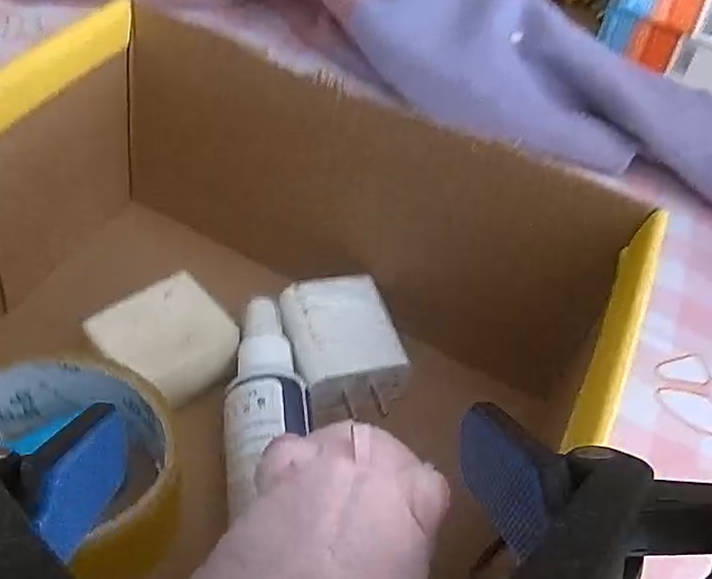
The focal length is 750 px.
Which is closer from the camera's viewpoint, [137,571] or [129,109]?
[137,571]

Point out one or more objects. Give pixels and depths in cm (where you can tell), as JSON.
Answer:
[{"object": "pink plush toy", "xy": [336, 505], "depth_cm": 17.2}, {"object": "tape roll", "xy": [135, 535]}, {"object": "white bottle", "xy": [261, 404], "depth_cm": 26.8}, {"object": "cream block", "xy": [165, 339], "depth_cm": 28.4}, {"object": "cardboard box", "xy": [396, 214], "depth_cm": 30.0}, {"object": "white plug adapter", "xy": [346, 339], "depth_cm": 30.1}]

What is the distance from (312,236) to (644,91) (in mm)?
250

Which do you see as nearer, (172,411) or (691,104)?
(172,411)

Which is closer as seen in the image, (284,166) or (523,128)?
(284,166)

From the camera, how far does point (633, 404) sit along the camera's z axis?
340mm

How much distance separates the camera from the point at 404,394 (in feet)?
1.035

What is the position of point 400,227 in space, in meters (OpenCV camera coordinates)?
(0.018, -0.025, 0.303)

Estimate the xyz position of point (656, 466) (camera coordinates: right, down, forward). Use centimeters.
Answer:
(13.8, 8.1, 31.8)

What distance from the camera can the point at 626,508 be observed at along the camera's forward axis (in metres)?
0.079

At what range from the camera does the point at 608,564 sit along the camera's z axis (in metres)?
0.068

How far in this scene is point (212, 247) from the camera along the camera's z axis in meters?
0.361

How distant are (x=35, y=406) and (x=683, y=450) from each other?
281mm

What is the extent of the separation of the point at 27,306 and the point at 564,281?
0.758 ft

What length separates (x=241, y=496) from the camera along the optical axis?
24.9 centimetres

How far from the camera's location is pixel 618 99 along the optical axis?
17.25 inches

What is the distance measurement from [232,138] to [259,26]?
236 millimetres

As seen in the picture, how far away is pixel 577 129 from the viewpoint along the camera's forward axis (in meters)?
0.446
